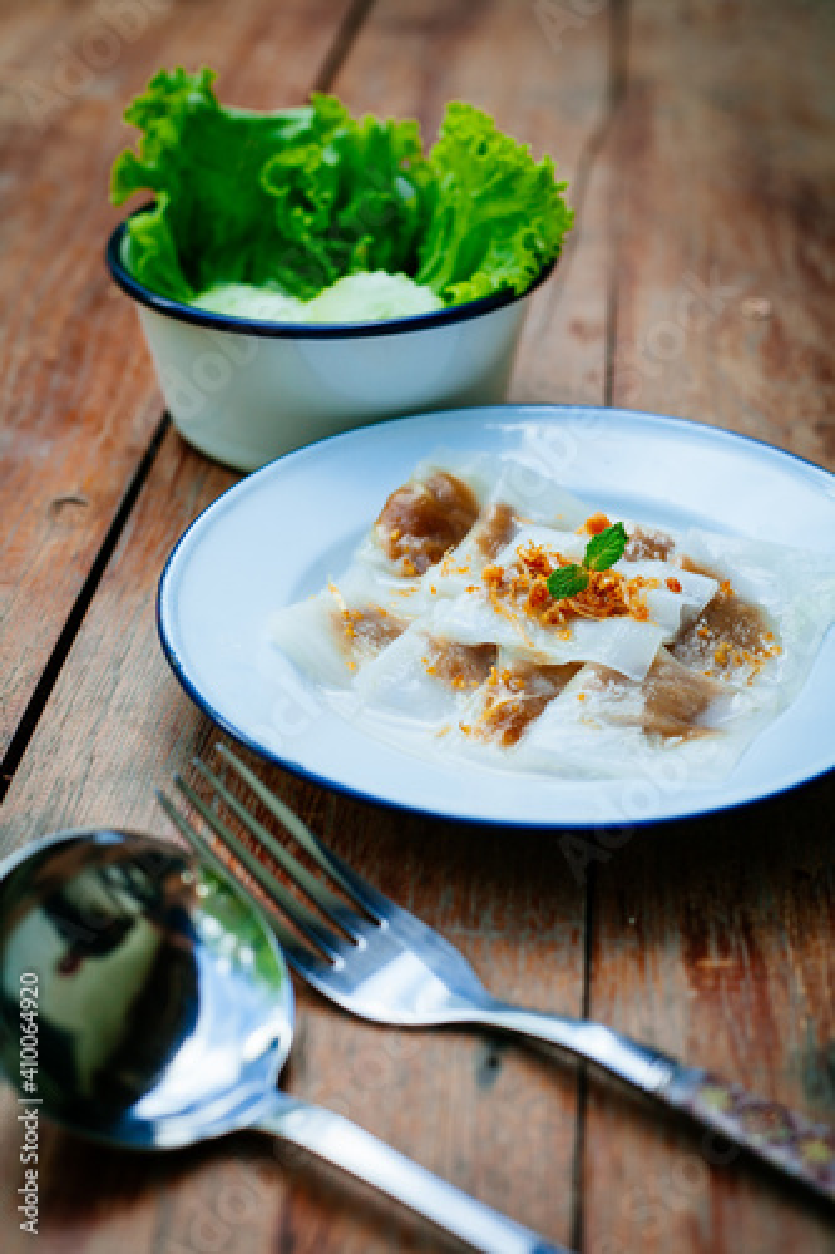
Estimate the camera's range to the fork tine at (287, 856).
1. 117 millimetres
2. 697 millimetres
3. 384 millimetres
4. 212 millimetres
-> 3.
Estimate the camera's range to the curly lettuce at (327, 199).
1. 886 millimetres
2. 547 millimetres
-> 2.
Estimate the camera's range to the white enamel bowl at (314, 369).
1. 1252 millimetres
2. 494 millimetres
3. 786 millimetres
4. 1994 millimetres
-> 2.
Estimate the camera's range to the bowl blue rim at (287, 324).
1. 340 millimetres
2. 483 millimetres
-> 2.
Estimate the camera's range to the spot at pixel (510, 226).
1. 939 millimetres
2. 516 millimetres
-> 2.
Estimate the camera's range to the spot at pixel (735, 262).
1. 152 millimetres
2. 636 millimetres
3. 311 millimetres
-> 2.
